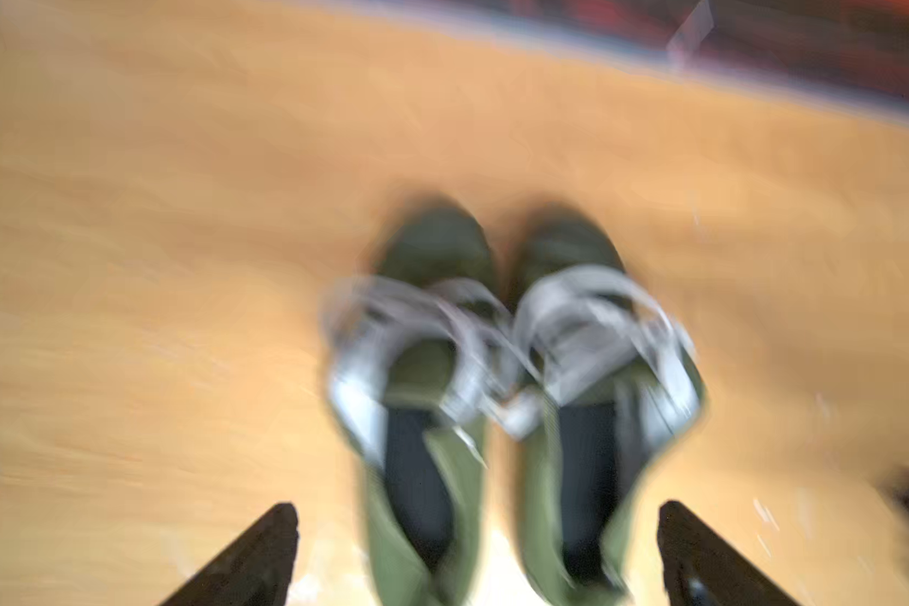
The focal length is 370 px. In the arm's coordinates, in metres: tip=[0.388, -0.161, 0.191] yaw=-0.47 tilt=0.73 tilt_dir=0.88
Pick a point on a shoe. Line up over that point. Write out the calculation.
Shoe: at (432, 447)
Spot straight below the gripper: (424, 454)
Error right in the picture ≈ 0.004 m
Error up in the picture ≈ 0.005 m
Picture right, in the arm's axes = (cos(yaw), sin(yaw)) = (cos(-0.47), sin(-0.47)) = (0.892, -0.453)
Picture up, in the arm's axes = (-sin(yaw), cos(yaw)) = (0.453, 0.892)
Move = error right × picture right + error up × picture up = 0.004 × (0.892, -0.453) + 0.005 × (0.453, 0.892) = (0.006, 0.003) m
Target = tip + move = (0.388, -0.161) + (0.006, 0.003) = (0.394, -0.158) m
Distance to move = √(0.006² + 0.003²) = 0.007 m
Already lined up (within 0.02 m)? 0.007 < 0.02, so yes
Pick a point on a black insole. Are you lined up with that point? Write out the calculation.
Black insole: at (418, 495)
Spot straight below the gripper: (424, 454)
Error right in the picture ≈ -0.003 m
Error up in the picture ≈ -0.022 m
Picture right, in the arm's axes = (cos(yaw), sin(yaw)) = (cos(-0.47), sin(-0.47)) = (0.892, -0.453)
Picture up, in the arm's axes = (-sin(yaw), cos(yaw)) = (0.453, 0.892)
Move = error right × picture right + error up × picture up = -0.003 × (0.892, -0.453) + (-0.022) × (0.453, 0.892) = (-0.013, -0.018) m
Target = tip + move = (0.388, -0.161) + (-0.013, -0.018) = (0.375, -0.179) m
Distance to move = √((-0.013)² + (-0.018)²) = 0.022 m
Lined up (within 0.02 m)? 0.022 ≥ 0.02, so no
